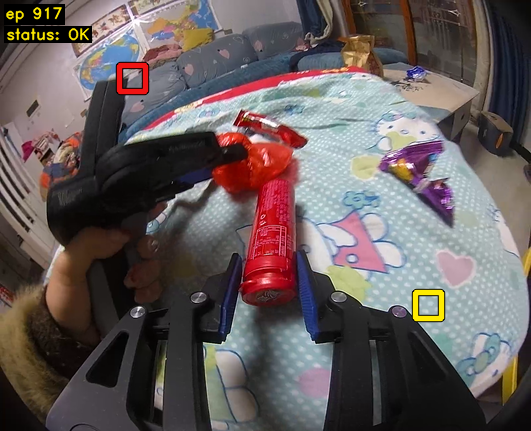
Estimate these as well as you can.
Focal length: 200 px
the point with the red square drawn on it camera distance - 1737 mm
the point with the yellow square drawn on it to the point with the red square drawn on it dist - 2951 mm
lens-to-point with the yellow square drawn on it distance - 86 mm
